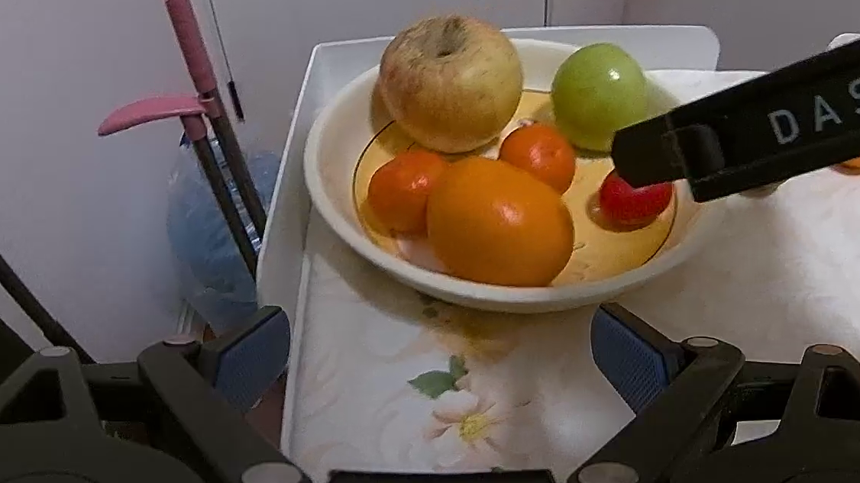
Looking at the gripper camera image, is the orange at (x=496, y=226) narrower than 0.1 m? -> yes
Which direction in the image, down or up, should the white bowl at (x=344, y=129) be moved toward the red fruit at (x=624, y=204)? -> down
Going by the photo, to move the white bowl at (x=344, y=129) to where the green apple is, would you go right or left? -> right
The orange at (x=496, y=226) is the goal; which way does the white bowl at (x=344, y=129) move relative to the camera: farther or closer? -> closer
which way does the white bowl at (x=344, y=129) need to move to get to the orange at (x=496, y=226)? left or right? -> right
If the white bowl at (x=344, y=129) were picked up and set down at the red fruit at (x=624, y=204), which way would it have moved across the image: left or right? -> right
